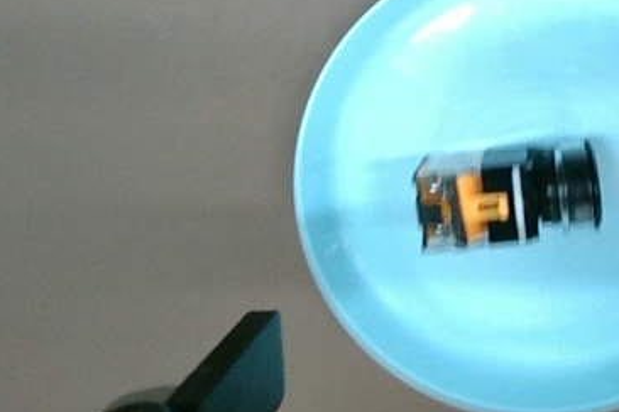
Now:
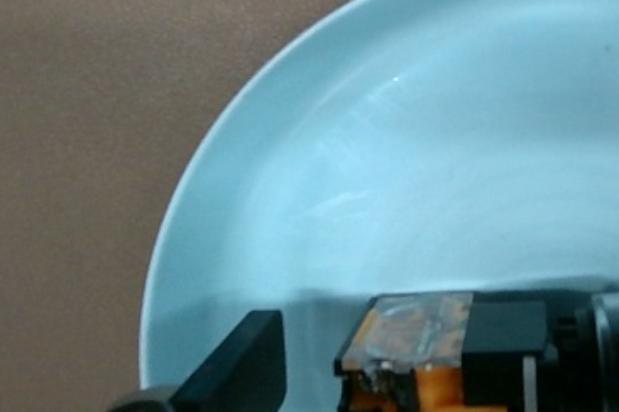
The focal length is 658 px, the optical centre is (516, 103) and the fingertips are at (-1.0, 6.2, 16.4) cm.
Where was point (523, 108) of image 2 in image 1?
[513, 40]
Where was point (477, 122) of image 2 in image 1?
[486, 47]
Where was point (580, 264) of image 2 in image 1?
[546, 129]
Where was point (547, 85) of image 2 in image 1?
[527, 26]
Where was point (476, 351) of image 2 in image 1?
[488, 165]
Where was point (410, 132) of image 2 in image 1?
[446, 54]
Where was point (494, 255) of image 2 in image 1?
[496, 126]
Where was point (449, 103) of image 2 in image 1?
[469, 37]
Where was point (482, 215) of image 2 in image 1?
[489, 101]
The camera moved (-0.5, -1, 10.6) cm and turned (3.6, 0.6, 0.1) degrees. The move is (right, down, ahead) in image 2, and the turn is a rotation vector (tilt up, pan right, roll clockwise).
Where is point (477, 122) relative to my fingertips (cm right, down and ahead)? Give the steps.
Same point in image 1: (486, 47)
Lens distortion: small
Corrected for the turn = (486, 47) rotated by (-3.6, -0.6, -0.1) degrees = (479, 89)
Parallax in y = 89 - 122 = -33 px
Pixels from centre = 89 - 103 = -14 px
Depth = (focal length * move down - pixels from centre * move ahead) / parallax = (658 * (-1) - (-14) * 10.6) / (-33) = (-658 - (-148.4)) / (-33) = -509.6 / (-33) = 15.4 cm
Right of the camera = (x - centre x) * depth / focal length = (477 - 516) * 15.4 / 658 = -0.9 cm
Down from the camera = (y - centre y) * depth / focal length = (122 - 103) * 15.4 / 658 = 0.4 cm
Offset = (right, down, depth) - fingertips = (-0.9, 0.4, 15.4) - (-1.0, 6.2, 16.4) = (0.1, -5.8, -1.0) cm
Between the fingers? no
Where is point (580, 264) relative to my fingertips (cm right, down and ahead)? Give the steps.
Same point in image 1: (546, 129)
Lens distortion: small
Corrected for the turn = (546, 129) rotated by (-3.6, -0.6, -0.1) degrees = (539, 170)
Parallax in y = 170 - 264 = -94 px
Pixels from centre = 170 - 103 = 67 px
Depth = (focal length * move down - pixels from centre * move ahead) / parallax = (658 * (-1) - 67 * 10.6) / (-94) = (-658 - 710.2) / (-94) = -1368.2 / (-94) = 14.6 cm
Right of the camera = (x - centre x) * depth / focal length = (580 - 516) * 14.6 / 658 = 1.4 cm
Down from the camera = (y - centre y) * depth / focal length = (264 - 103) * 14.6 / 658 = 3.6 cm
Offset = (right, down, depth) - fingertips = (1.4, 3.6, 14.6) - (-1.0, 6.2, 16.4) = (2.4, -2.6, -1.8) cm
Between the fingers? no
